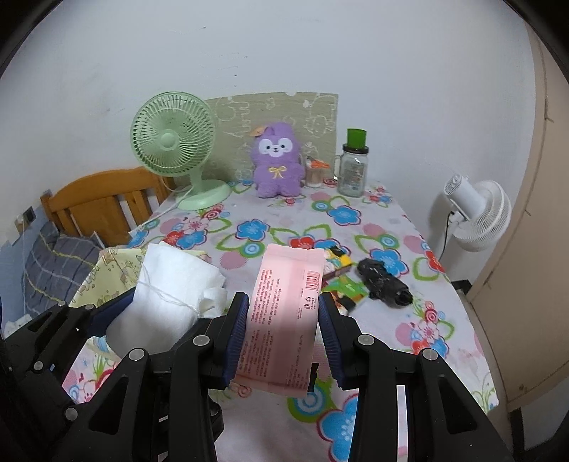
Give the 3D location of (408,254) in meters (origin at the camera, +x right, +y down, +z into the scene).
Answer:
(0.253, 0.022, 0.391)

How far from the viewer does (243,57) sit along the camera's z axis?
0.452m

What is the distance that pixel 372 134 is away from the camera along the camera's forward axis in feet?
1.959

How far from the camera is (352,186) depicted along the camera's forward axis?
0.561 metres

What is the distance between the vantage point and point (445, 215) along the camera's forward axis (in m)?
0.765

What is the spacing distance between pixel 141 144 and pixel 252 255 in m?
0.380

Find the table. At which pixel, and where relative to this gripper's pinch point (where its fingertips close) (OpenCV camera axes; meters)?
(445,341), offset (0.241, 0.110, 0.107)

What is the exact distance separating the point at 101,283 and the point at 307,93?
0.673 meters

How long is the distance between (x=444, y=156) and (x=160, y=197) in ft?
3.475

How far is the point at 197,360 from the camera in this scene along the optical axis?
6.6cm

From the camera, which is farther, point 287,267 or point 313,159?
point 313,159

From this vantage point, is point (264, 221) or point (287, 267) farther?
point (264, 221)

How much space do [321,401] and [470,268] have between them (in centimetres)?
137.5

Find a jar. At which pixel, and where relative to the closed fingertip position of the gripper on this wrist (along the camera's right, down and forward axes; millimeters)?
(354, 167), offset (186, -235, 400)

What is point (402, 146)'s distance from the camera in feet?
2.000

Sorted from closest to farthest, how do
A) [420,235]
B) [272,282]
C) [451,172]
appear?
1. [272,282]
2. [420,235]
3. [451,172]

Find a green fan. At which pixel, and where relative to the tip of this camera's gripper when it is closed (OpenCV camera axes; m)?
(174,142), offset (-0.238, -0.257, 0.273)

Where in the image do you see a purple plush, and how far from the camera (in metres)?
[276, 160], 0.548 metres

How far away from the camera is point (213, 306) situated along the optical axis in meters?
0.122

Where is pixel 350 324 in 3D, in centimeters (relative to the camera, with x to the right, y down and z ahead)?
(3.0, 3.6, 8.9)

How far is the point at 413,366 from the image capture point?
63mm

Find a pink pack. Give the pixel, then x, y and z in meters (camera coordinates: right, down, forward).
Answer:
(285, 316), at (0.001, 0.039, 0.112)
